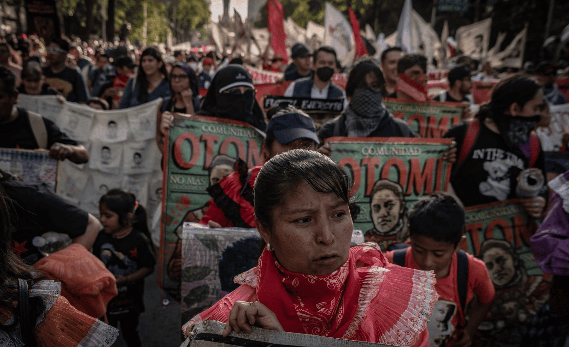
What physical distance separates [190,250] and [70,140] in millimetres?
1639

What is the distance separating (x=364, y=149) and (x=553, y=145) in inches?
148

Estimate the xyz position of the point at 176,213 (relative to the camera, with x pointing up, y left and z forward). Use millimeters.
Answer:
(-338, 918, 3662)

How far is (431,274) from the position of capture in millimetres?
1518

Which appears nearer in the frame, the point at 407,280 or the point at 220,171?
the point at 407,280

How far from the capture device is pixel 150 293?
4.38 m

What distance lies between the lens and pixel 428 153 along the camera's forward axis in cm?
339

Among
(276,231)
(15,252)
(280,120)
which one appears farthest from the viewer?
(280,120)

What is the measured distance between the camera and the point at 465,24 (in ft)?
139

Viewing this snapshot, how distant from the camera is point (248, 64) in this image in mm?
12984

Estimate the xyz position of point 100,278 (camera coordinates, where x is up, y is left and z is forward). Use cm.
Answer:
(-49, 87, 202)

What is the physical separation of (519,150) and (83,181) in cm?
456

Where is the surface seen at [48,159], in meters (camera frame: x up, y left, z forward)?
(0.11, 1.75, 3.18)

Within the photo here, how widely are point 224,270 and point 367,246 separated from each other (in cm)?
97

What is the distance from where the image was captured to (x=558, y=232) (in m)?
2.30

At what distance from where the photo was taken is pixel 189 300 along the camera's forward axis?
8.06ft

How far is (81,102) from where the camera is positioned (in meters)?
6.30

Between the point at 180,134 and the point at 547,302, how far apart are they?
2.95 meters

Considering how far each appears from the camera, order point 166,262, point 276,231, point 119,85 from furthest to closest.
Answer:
1. point 119,85
2. point 166,262
3. point 276,231

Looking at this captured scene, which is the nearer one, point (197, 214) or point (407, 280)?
point (407, 280)

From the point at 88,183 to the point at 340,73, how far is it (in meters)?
9.25

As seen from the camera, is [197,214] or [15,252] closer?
[15,252]

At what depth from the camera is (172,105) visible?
4648mm
